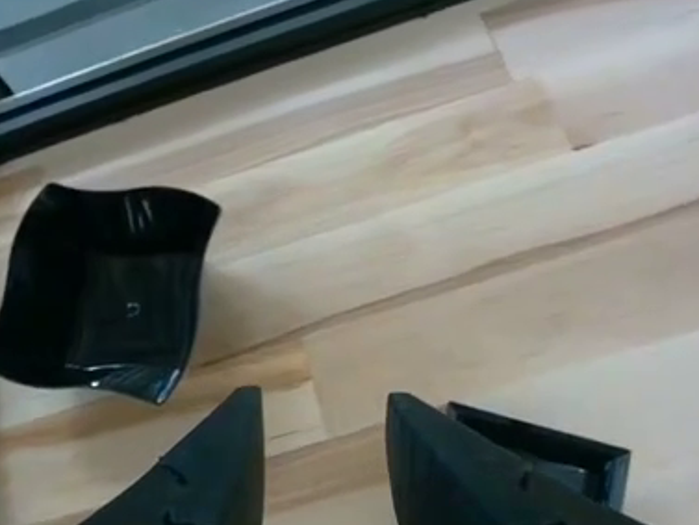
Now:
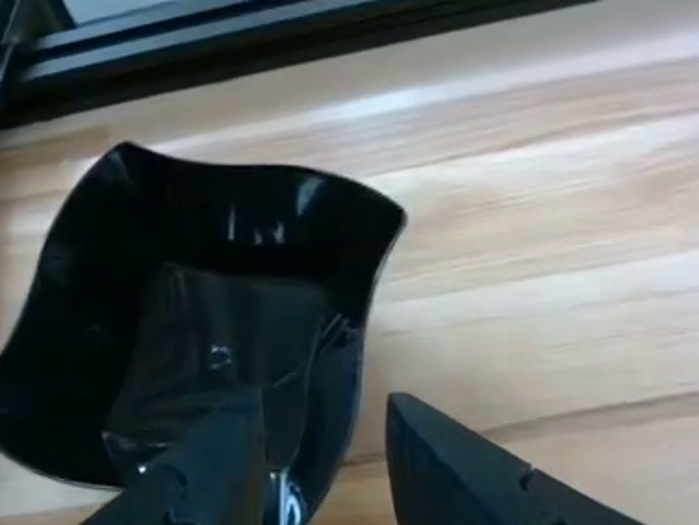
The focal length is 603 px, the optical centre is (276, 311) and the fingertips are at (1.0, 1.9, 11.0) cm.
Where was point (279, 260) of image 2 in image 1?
[162, 243]
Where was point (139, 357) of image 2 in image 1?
[84, 317]
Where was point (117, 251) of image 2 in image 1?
[58, 253]
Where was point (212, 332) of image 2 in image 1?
[126, 295]
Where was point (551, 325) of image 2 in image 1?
[334, 260]
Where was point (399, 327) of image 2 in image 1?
[243, 273]
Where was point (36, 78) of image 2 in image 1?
out of view
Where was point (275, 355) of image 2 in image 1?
[166, 302]
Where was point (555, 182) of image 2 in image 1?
[333, 169]
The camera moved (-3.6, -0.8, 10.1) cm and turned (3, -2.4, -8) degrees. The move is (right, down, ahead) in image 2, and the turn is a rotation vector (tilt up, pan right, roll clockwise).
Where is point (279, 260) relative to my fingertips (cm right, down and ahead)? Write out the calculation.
Match in image 1: (162, 243)
Lens distortion: small
Without the rotation = (162, 243) rotated by (-3, 2.4, 8) degrees = (197, 262)
Parallax in x = 197 - 279 = -82 px
Pixels from centre = 197 - 276 = -79 px
Depth = (focal length * move right - pixels from centre * move ahead) / parallax = (603 * (-3.6) - (-79) * 10.1) / (-82) = (-2170.8 - (-797.9)) / (-82) = -1372.9 / (-82) = 16.7 cm
Right of the camera = (x - centre x) * depth / focal length = (279 - 276) * 16.7 / 603 = 0.1 cm
Down from the camera = (y - centre y) * depth / focal length = (260 - 311) * 16.7 / 603 = -1.4 cm
Offset = (right, down, depth) - fingertips = (0.1, -1.4, 16.7) - (1.0, 1.9, 11.0) = (-0.9, -3.3, 5.7) cm
Between the fingers? no
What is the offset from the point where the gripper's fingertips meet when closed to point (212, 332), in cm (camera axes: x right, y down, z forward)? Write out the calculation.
Match in image 1: (126, 295)
Lens distortion: small
Without the rotation = (126, 295) rotated by (-3, 2.4, 8) degrees = (154, 308)
Parallax in x = 154 - 212 = -58 px
Pixels from centre = 154 - 276 = -122 px
Depth = (focal length * move right - pixels from centre * move ahead) / parallax = (603 * (-3.6) - (-122) * 10.1) / (-58) = (-2170.8 - (-1232.2)) / (-58) = -938.6 / (-58) = 16.2 cm
Right of the camera = (x - centre x) * depth / focal length = (212 - 276) * 16.2 / 603 = -1.7 cm
Down from the camera = (y - centre y) * depth / focal length = (332 - 311) * 16.2 / 603 = 0.6 cm
Offset = (right, down, depth) - fingertips = (-1.7, 0.6, 16.2) - (1.0, 1.9, 11.0) = (-2.7, -1.3, 5.2) cm
Between the fingers? no
